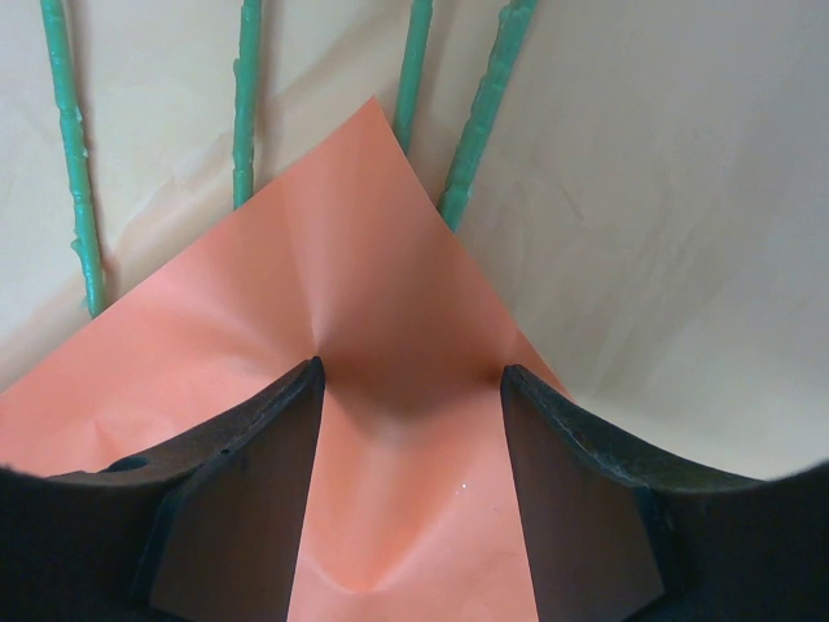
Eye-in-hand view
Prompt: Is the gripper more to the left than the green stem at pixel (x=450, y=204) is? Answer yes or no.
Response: yes

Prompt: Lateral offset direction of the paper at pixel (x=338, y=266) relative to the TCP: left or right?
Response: left

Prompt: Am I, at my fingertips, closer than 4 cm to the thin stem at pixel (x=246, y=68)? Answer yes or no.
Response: no

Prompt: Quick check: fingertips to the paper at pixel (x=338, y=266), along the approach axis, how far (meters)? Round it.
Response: 0.02

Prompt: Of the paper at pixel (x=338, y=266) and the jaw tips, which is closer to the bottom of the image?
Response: the jaw tips

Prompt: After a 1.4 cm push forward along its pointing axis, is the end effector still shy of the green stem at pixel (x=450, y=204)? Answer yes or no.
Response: yes

